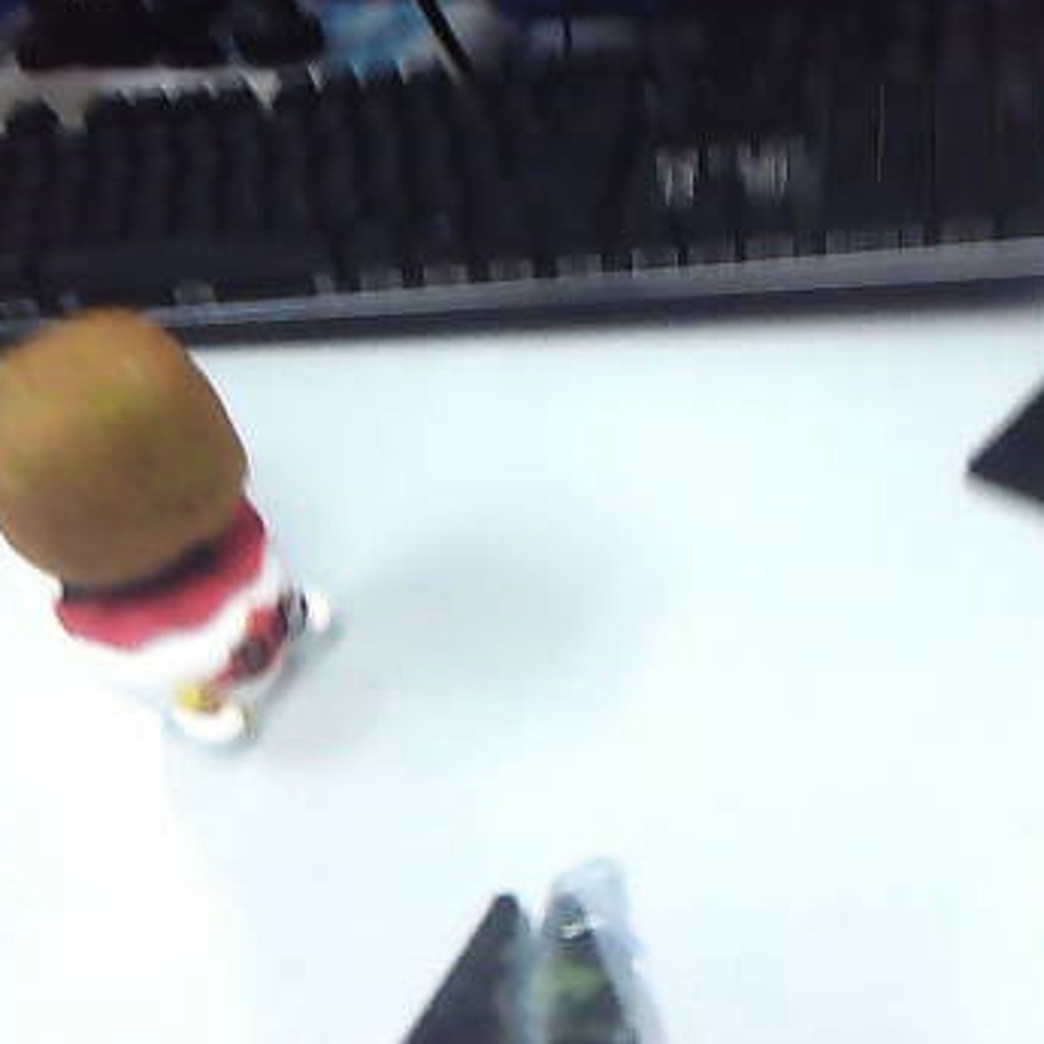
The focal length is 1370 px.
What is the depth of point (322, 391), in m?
0.47
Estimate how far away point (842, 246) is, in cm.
43.5
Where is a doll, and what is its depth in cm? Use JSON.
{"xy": [110, 464], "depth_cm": 30.0}
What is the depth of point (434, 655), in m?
0.36
